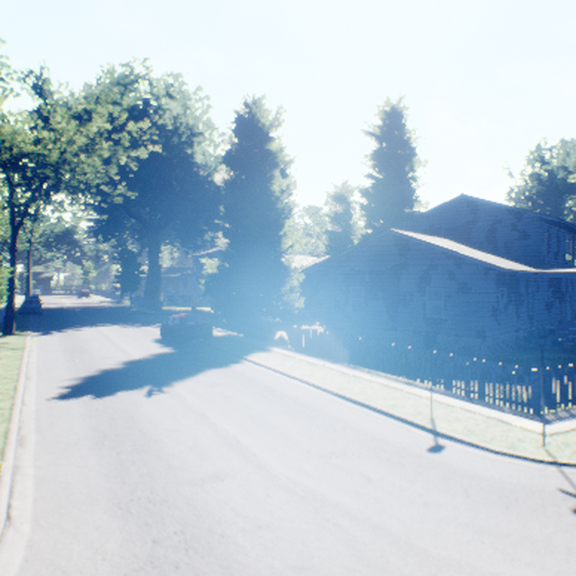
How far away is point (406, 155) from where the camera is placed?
53513 mm

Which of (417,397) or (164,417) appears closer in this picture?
(164,417)

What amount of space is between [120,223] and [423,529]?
66.0 metres

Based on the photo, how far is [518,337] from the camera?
87.6 ft

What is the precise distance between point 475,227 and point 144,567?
3138 cm

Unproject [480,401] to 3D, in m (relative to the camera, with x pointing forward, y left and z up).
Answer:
(14.43, -5.93, -3.43)

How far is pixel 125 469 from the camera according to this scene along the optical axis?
980 cm

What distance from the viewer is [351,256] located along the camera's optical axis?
2815cm

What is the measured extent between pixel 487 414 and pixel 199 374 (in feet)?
35.8

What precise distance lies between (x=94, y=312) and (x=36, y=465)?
48758 mm

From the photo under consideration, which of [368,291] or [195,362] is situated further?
[368,291]

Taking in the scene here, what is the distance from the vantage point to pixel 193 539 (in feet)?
23.4

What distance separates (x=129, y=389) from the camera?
16.7 m

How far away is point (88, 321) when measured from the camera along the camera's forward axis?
43856mm

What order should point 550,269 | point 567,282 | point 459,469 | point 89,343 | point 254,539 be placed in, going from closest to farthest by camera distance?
point 254,539, point 459,469, point 550,269, point 89,343, point 567,282

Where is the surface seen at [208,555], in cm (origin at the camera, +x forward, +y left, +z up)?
(672, 101, -352)

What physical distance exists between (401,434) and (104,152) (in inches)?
1224

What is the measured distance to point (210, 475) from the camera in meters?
9.41

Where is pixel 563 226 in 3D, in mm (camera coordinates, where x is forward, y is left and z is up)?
(32355, -19837, 4454)

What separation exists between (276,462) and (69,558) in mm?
4197

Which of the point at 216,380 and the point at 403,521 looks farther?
the point at 216,380

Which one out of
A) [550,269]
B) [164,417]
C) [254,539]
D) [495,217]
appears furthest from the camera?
[495,217]

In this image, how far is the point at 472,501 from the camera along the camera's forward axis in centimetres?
809
